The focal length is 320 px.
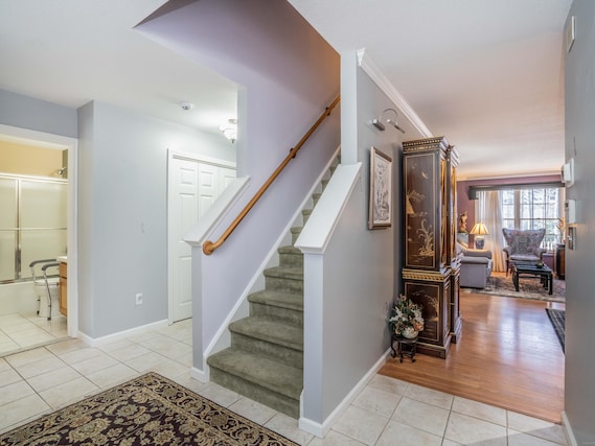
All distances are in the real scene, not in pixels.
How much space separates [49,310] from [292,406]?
3742 mm

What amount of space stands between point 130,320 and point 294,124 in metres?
2.78

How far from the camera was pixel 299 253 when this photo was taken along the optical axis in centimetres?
307

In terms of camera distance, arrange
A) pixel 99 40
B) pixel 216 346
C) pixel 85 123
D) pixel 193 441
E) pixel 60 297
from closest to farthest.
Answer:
pixel 193 441 < pixel 99 40 < pixel 216 346 < pixel 85 123 < pixel 60 297

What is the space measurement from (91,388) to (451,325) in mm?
3331

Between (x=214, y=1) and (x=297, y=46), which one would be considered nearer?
(x=214, y=1)

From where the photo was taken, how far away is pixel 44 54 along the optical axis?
2.23 m

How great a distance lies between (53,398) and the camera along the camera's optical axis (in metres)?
2.16

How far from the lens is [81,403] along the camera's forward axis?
2.09 meters

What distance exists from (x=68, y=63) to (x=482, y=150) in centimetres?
584

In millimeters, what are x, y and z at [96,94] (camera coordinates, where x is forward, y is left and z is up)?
(2911, 1896, 1212)

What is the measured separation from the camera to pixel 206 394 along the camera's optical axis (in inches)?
88.1

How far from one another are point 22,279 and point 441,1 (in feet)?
19.3

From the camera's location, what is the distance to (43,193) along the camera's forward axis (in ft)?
15.8

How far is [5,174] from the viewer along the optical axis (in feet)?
14.5

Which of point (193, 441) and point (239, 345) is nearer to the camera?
point (193, 441)

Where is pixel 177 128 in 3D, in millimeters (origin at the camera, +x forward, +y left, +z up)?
(3829, 1480, 1154)

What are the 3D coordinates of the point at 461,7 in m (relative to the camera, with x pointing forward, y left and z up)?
(1.80, -0.90, 1.19)

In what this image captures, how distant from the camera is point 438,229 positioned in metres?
2.96

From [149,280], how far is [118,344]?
28.2 inches

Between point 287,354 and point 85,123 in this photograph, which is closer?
point 287,354

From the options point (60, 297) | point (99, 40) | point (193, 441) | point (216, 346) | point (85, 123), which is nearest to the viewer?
point (193, 441)

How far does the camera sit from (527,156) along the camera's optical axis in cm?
601
